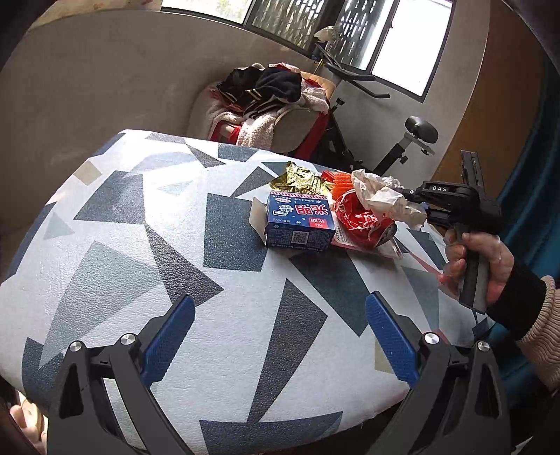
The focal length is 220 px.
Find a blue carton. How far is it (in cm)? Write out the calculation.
Location: (300, 222)
Edges: (267, 218), (334, 224)
Apparent size = √((334 - 267)² + (224 - 218)²) = 67 px
True size ≈ 8.2 cm
Depth = focal length × true size / apparent size = 220 × 8.2 / 67 = 26.9 cm
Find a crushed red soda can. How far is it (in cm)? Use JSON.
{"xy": [372, 231], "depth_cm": 29.2}
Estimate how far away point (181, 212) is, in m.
0.268
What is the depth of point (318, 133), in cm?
101.3
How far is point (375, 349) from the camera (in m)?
0.195
